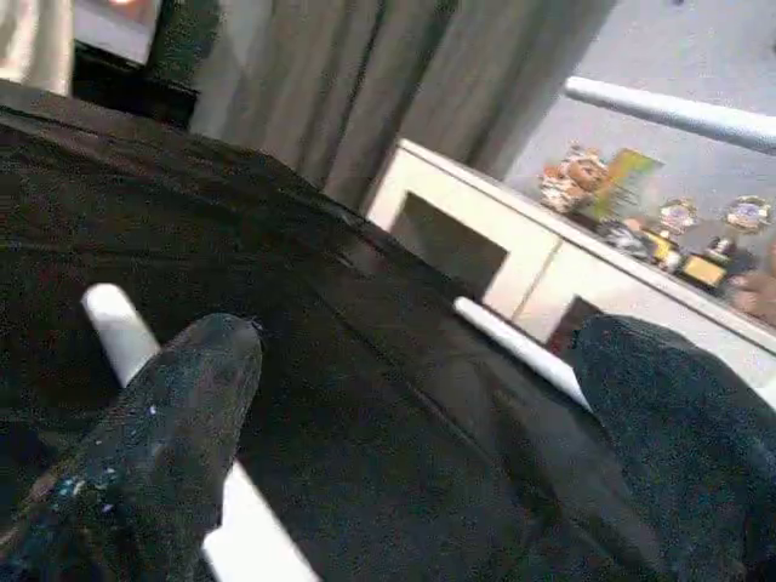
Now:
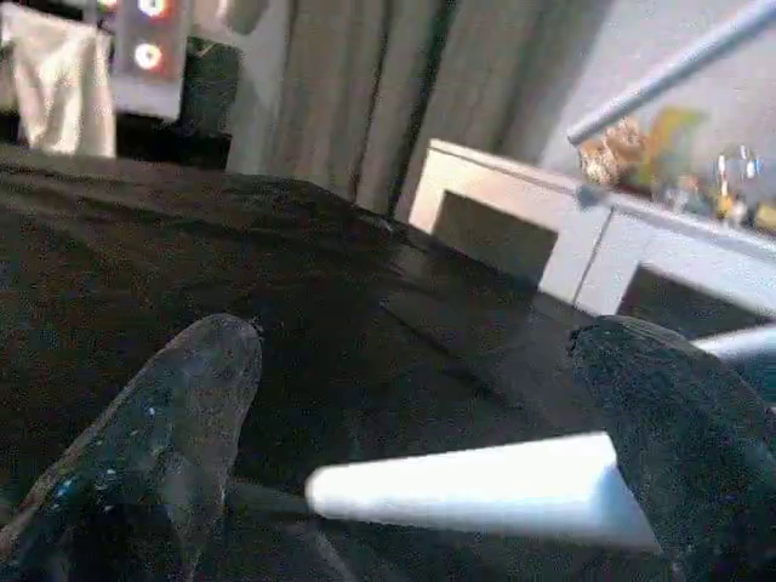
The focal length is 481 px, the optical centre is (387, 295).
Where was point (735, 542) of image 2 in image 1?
on the gripper
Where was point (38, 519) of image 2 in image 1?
on the gripper
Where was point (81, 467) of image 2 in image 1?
on the gripper
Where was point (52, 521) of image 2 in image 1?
on the gripper
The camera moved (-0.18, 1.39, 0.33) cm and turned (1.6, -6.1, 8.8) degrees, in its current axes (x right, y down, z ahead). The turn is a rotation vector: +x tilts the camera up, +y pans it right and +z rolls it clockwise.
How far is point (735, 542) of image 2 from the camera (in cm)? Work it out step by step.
In image 1: it moves with the camera, so can't triangulate
Depth ≈ 6.6 cm
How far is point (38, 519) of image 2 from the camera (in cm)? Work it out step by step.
In image 1: it moves with the camera, so can't triangulate
Depth ≈ 5.2 cm
